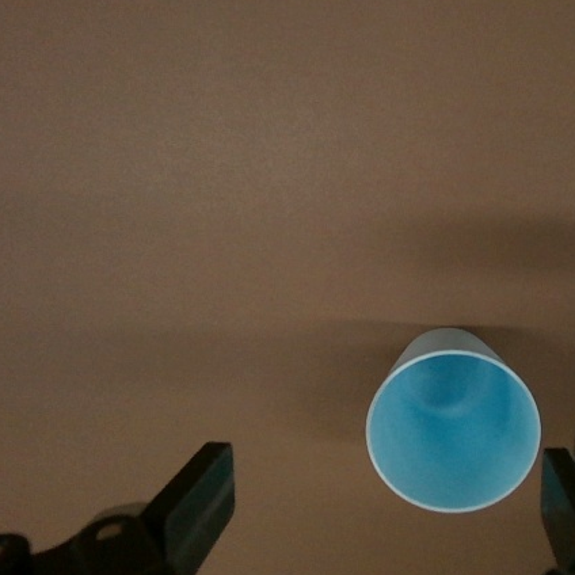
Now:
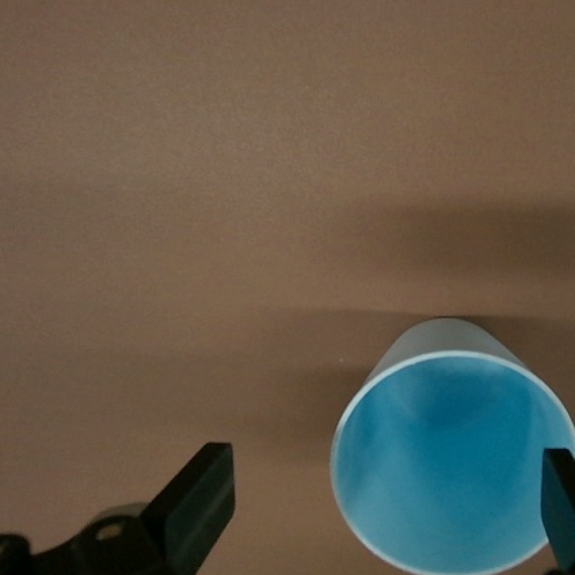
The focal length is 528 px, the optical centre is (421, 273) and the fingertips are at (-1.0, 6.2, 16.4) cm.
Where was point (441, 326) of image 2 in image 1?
[443, 333]
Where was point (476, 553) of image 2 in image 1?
[469, 497]
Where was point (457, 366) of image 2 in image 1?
[456, 364]
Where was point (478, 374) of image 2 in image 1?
[471, 371]
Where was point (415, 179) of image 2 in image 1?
[419, 198]
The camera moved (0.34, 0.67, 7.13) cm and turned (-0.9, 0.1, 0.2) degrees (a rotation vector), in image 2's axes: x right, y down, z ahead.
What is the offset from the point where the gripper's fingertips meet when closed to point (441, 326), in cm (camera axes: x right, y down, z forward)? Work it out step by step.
Match in image 1: (443, 333)
Lens distortion: small
Corrected for the turn = (443, 333) rotated by (0.9, -0.1, -0.2) degrees = (442, 325)
Shift in x = 442 - 441 = 1 px, too small to triangulate
Depth ≈ 21.5 cm
Right of the camera = (x - centre x) · depth / focal length = (441 - 421) · 21.5 / 528 = 0.8 cm
Down from the camera = (y - centre y) · depth / focal length = (326 - 273) · 21.5 / 528 = 2.2 cm
From the fingertips = (right, down, depth) - fingertips = (0.8, 2.2, 21.5) - (-1.0, 6.2, 16.4) = (1.8, -4.0, 5.1) cm
Would the fingertips close on that exact spot? no
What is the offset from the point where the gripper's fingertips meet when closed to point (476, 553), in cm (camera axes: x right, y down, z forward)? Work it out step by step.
Match in image 1: (469, 497)
Lens distortion: small
Corrected for the turn = (469, 497) rotated by (0.9, -0.1, -0.2) degrees = (469, 487)
Shift in y = 487 - 553 = -66 px
Pixels from centre = 487 - 273 = 214 px
Depth = (focal length · move down - pixels from centre · move ahead) / shift = (528 · 0.67 - 214 · 7.13) / (-66) = (353.76 - 1525.82) / (-66) = -1172.06 / (-66) = 17.8 cm
Right of the camera = (x - centre x) · depth / focal length = (476 - 421) · 17.8 / 528 = 1.9 cm
Down from the camera = (y - centre y) · depth / focal length = (553 - 273) · 17.8 / 528 = 9.4 cm
From the fingertips = (right, down, depth) - fingertips = (1.9, 9.4, 17.8) - (-1.0, 6.2, 16.4) = (2.9, 3.2, 1.4) cm
Would the fingertips close on that exact spot? no
